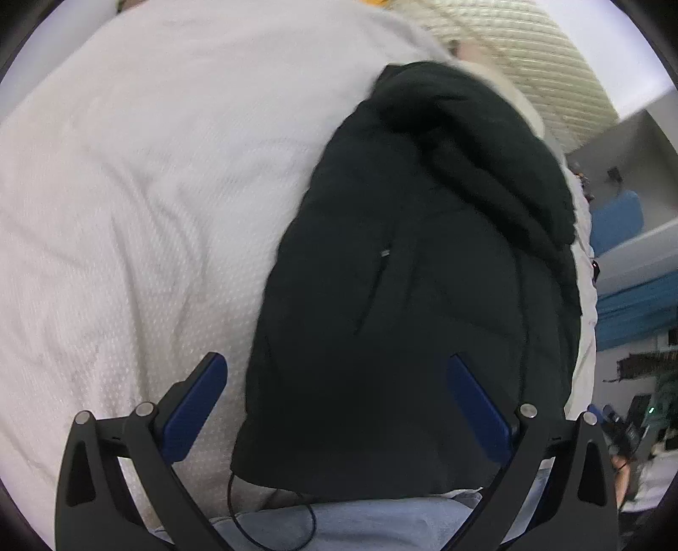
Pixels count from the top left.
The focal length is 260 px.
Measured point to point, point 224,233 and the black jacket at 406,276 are 6.5 in apart.
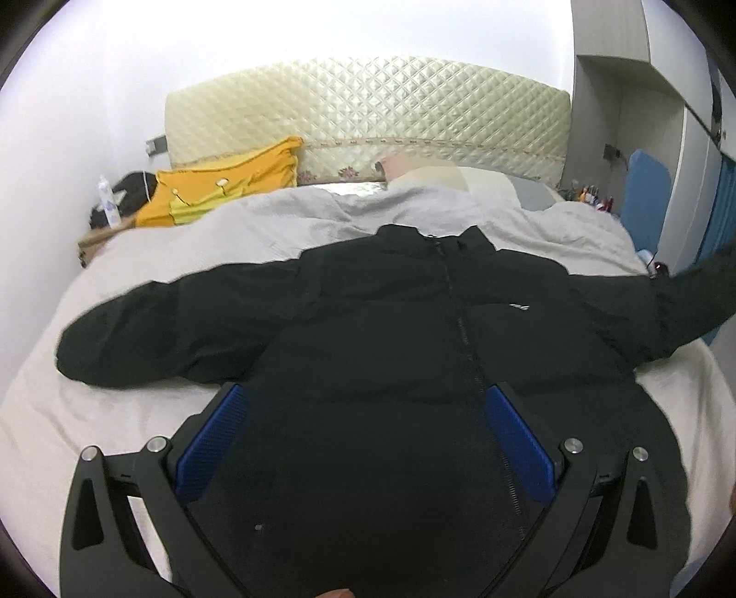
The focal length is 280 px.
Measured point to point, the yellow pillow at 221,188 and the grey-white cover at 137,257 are 14.5 in apart.
